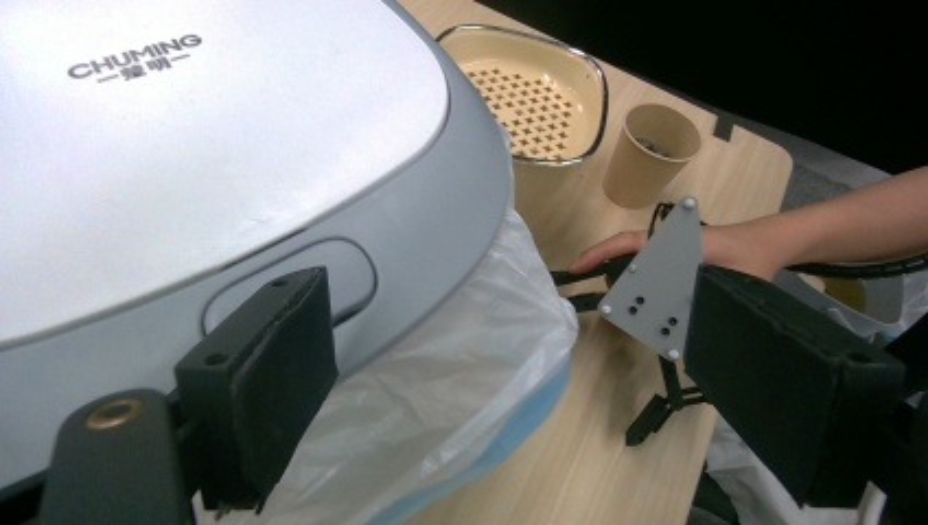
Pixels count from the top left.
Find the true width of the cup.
~6 cm.
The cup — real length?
~10 cm.
